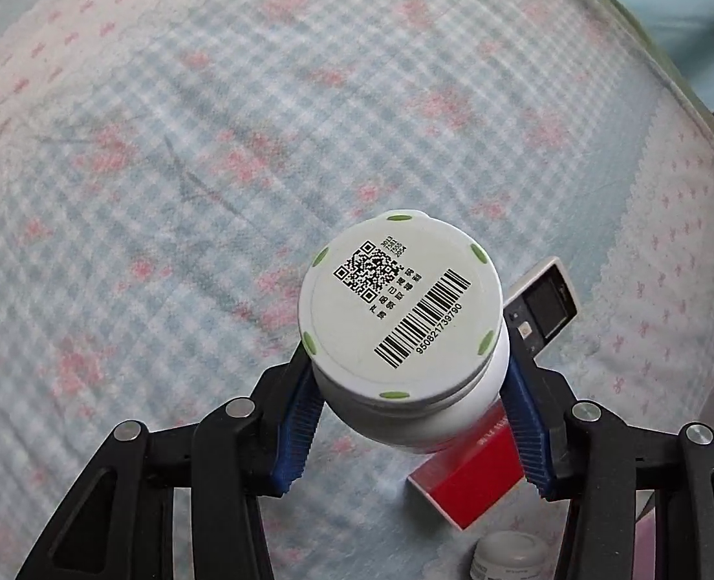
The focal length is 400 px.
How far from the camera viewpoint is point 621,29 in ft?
1.238

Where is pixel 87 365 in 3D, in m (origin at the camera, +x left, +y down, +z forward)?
(0.197, 0.060, 0.236)

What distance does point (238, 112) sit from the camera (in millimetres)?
281

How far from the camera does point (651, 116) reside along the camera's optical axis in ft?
1.209

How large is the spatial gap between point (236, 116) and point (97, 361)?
0.212 meters

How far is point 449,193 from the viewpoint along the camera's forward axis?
30.6cm

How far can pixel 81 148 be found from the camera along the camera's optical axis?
0.820 feet

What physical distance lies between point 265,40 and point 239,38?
0.94 inches

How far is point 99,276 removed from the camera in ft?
0.812

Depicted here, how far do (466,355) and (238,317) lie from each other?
0.215m

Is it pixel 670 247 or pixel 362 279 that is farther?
pixel 670 247

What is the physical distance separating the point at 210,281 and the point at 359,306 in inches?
8.12

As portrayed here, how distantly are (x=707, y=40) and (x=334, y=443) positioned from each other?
0.891 meters

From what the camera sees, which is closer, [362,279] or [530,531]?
[362,279]

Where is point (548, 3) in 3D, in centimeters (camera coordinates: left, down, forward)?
(-23.2, -35.9, 35.9)

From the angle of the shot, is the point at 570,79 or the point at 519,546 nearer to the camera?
the point at 519,546

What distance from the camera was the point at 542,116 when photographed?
335 millimetres

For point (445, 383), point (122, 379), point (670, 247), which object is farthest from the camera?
point (670, 247)

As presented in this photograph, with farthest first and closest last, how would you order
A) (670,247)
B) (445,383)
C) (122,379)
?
(670,247), (122,379), (445,383)

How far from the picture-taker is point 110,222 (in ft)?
0.830

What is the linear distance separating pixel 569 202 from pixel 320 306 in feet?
1.074

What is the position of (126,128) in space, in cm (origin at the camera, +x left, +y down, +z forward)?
(19.1, -12.0, 26.0)

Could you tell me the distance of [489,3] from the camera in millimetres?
343
